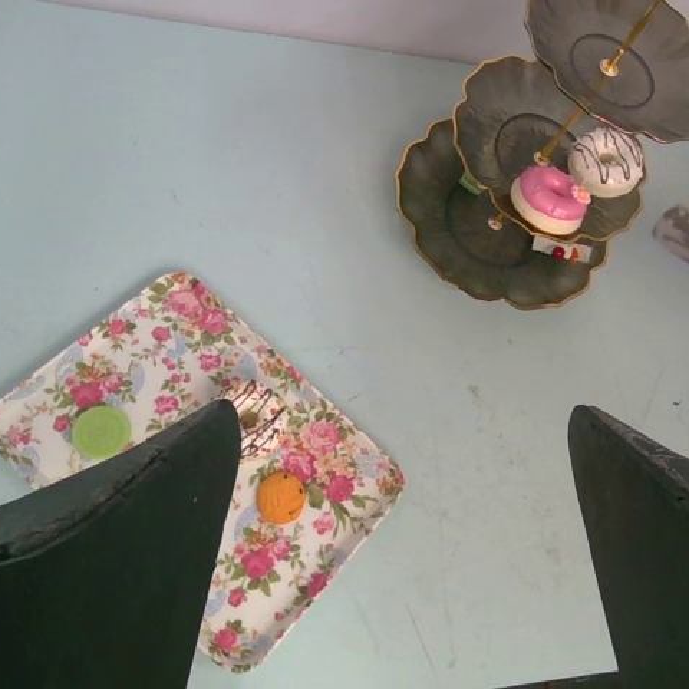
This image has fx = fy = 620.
If you stood in front of the camera facing into its lens, which hand would be on the side of the pink doughnut: right or left? Format: JSON

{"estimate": "left"}

If you guide a person sharing the camera's view toward the floral cloth seen at (172, 355) by clock directions, with 12 straight ahead, is it closer to 3 o'clock or 9 o'clock? Format: JSON

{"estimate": "9 o'clock"}

